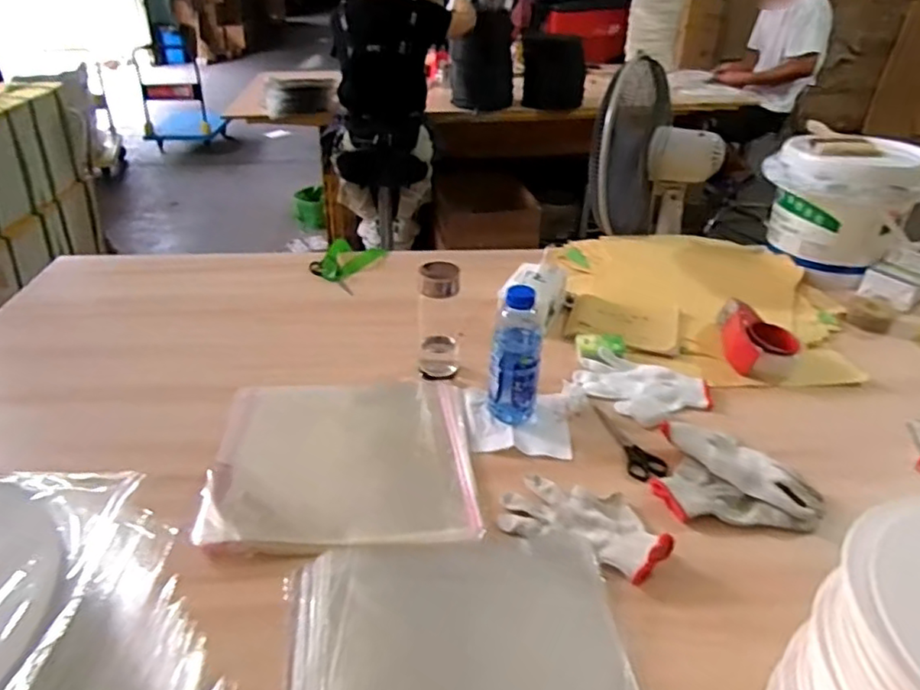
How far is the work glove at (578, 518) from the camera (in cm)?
72.3
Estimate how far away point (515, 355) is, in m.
0.833
